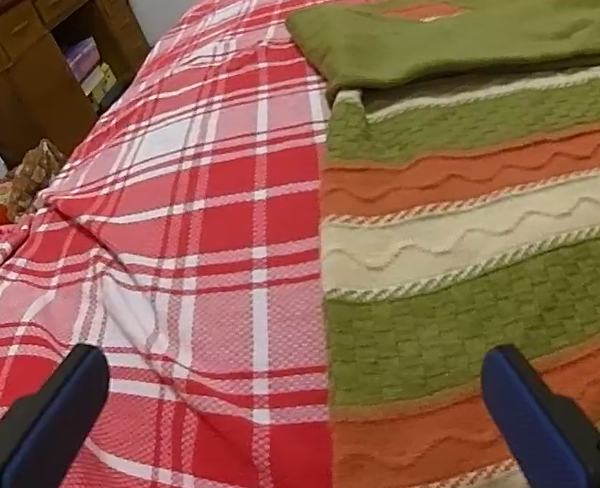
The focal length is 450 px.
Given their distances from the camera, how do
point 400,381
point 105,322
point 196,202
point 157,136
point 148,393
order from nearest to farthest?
point 400,381 < point 148,393 < point 105,322 < point 196,202 < point 157,136

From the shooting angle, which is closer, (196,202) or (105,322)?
(105,322)

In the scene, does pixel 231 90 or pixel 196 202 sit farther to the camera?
pixel 231 90

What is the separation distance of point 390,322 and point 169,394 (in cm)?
10.2

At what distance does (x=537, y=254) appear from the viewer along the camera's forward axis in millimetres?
173

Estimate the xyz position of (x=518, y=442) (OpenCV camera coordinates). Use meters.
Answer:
(0.048, 0.044, 0.084)

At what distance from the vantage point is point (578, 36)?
253 mm

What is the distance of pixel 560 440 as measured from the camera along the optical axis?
0.069 m

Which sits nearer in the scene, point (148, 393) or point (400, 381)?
point (400, 381)

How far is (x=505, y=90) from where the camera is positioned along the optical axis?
0.248 metres

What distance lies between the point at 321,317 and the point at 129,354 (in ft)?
0.320

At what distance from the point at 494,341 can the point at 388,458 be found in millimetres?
59

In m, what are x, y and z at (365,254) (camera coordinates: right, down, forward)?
(0.029, 0.005, 0.199)

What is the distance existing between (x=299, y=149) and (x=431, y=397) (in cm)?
16.5

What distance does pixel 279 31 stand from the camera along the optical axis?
0.420m

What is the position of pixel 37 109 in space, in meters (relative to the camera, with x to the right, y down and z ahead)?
(-0.917, -0.459, 1.327)

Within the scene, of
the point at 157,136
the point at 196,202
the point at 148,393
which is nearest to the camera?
the point at 148,393

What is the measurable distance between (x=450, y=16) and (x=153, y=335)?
0.334 metres

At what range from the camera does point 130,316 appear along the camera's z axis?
0.707 ft

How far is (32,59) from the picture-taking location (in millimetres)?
1288

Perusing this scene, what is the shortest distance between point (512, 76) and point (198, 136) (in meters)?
0.219

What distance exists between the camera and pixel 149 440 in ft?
0.596

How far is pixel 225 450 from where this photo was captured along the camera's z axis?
0.169m
